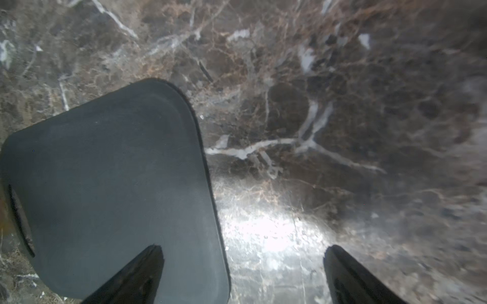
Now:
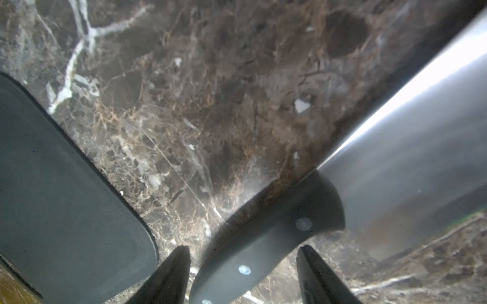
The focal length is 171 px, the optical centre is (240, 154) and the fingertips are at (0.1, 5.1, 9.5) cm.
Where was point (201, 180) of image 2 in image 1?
[321, 293]
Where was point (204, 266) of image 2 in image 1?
out of view
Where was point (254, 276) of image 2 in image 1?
out of view
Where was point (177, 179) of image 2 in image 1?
[297, 278]
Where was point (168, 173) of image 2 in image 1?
[292, 268]
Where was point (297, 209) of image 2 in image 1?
out of view
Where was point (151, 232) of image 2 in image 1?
[231, 291]
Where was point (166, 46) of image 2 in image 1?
[373, 200]
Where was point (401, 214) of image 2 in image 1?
out of view
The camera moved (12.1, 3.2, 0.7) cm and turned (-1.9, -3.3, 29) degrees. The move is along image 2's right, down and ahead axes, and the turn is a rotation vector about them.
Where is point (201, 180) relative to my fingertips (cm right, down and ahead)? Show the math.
In image 1: (321, 293)
Lens distortion: small
Corrected for the turn = (321, 293) rotated by (1.9, 3.3, -29) degrees = (389, 230)
Disparity in x = 389 − 201 = 188 px
Pixels from centre = 389 − 240 = 149 px
Depth = (focal length × move right − pixels from centre × move ahead) ÷ disparity = (171 × 12.1 − 149 × 0.7) ÷ 188 = (2069.1 − 104.3) ÷ 188 = 1964.8 ÷ 188 = 10.5 cm
Right of the camera = (x − centre x) × depth ÷ focal length = (201 − 240) × 10.5 ÷ 171 = -2.4 cm
Down from the camera = (y − centre y) × depth ÷ focal length = (180 − 154) × 10.5 ÷ 171 = 1.6 cm
From the fingertips = (right, down, depth) − fingertips = (-2.4, 1.6, 10.5) − (0.1, 5.1, 9.5) = (-2.5, -3.5, 1.0) cm
If I closed now, would that point be between the fingertips? no
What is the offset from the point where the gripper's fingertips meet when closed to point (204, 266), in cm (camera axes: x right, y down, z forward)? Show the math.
In image 1: out of view, so can't triangulate
Estimated depth ≈ 11.9 cm
Right of the camera ≈ -2.6 cm
Down from the camera ≈ 7.3 cm
From the fingertips = (right, down, depth) − fingertips = (-2.6, 7.3, 11.9) − (0.1, 5.1, 9.5) = (-2.7, 2.2, 2.4) cm
If I closed now, would that point be between the fingertips? no
